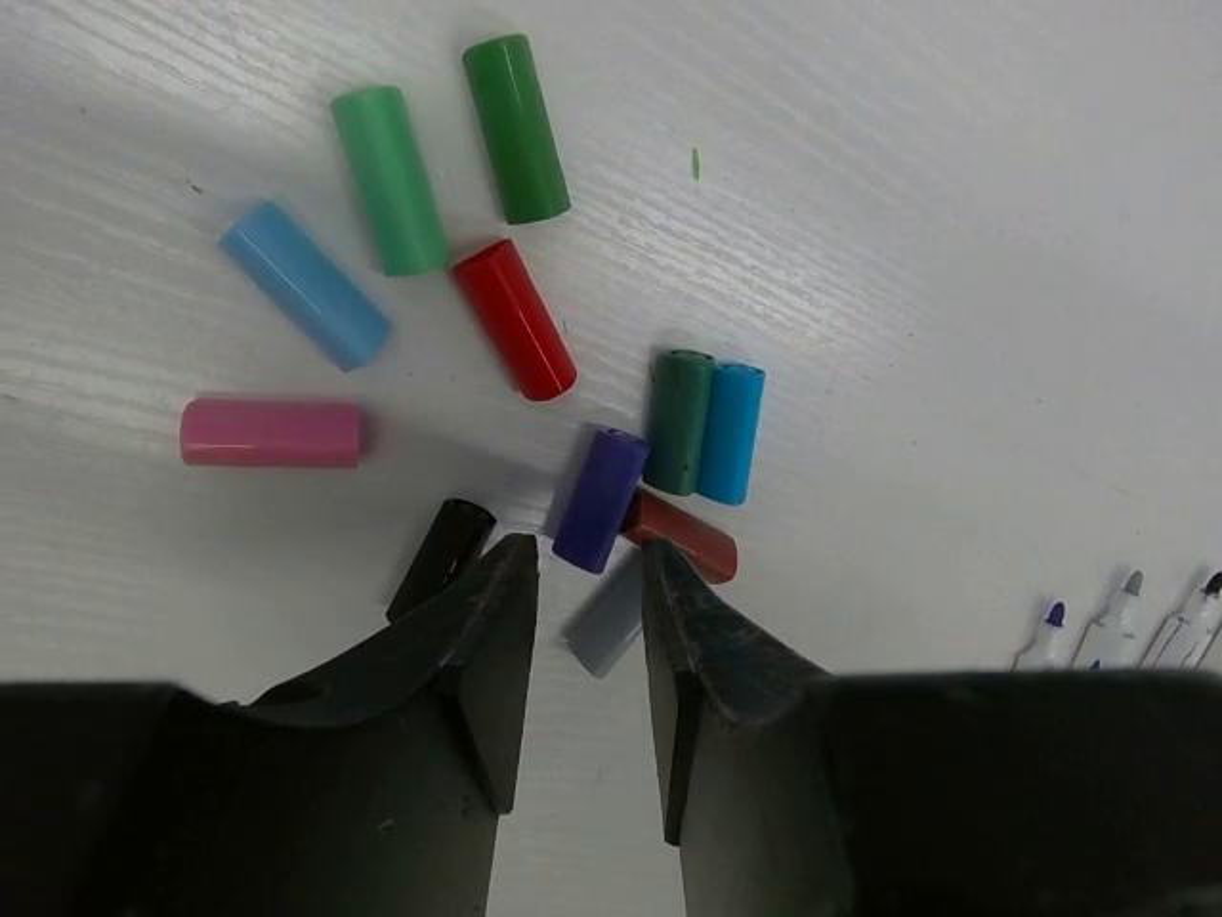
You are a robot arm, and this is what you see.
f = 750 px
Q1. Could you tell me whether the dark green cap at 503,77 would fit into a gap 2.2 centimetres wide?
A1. Yes.

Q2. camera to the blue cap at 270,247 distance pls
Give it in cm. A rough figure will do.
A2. 12 centimetres.

